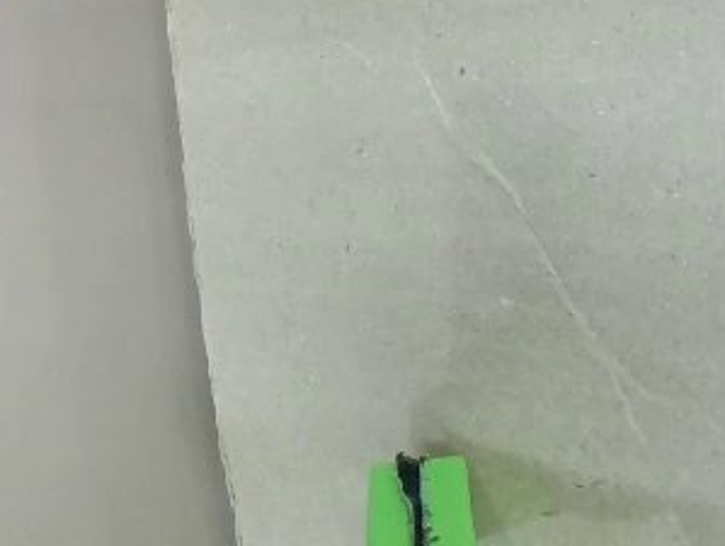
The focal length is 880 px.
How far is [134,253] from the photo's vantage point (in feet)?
0.723

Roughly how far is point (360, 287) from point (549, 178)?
42 millimetres

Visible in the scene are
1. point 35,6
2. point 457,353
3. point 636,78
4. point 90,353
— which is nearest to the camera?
point 636,78

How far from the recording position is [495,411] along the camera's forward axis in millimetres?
169

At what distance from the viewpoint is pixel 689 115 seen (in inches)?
5.81

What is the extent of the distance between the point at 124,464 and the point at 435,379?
0.108 meters

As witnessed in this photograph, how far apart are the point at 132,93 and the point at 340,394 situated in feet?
0.307

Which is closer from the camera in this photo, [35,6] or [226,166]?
[226,166]

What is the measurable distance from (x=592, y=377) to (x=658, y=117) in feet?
0.165

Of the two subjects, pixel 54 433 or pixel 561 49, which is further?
pixel 54 433

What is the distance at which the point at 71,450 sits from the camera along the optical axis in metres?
0.236

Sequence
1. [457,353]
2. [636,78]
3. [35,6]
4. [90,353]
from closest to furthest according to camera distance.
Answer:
[636,78]
[457,353]
[35,6]
[90,353]

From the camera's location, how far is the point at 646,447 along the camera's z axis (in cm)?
16.3

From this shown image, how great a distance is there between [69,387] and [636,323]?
15.2 centimetres

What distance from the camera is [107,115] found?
212 mm

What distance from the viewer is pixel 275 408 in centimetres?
18.1

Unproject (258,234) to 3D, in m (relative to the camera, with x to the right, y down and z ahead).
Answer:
(-0.021, -0.008, 0.173)

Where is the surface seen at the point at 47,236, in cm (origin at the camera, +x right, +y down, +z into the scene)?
(-8.3, -0.9, 22.1)

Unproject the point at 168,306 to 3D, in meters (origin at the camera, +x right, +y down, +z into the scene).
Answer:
(-0.050, 0.009, 0.223)

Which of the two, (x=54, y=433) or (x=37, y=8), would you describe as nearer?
(x=37, y=8)

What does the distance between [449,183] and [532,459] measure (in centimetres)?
5.7

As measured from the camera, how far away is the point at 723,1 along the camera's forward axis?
0.463 ft

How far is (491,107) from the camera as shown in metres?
0.156
